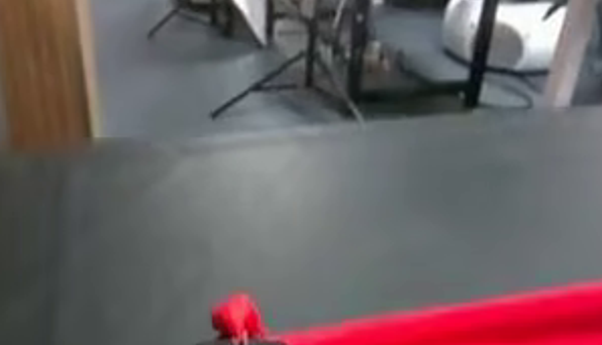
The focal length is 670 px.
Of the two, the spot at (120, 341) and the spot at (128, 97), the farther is the spot at (128, 97).
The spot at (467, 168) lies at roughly 0.52 metres from the camera.
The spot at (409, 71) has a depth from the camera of 3.00 metres.
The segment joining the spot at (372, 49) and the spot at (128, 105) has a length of 1.14 metres.
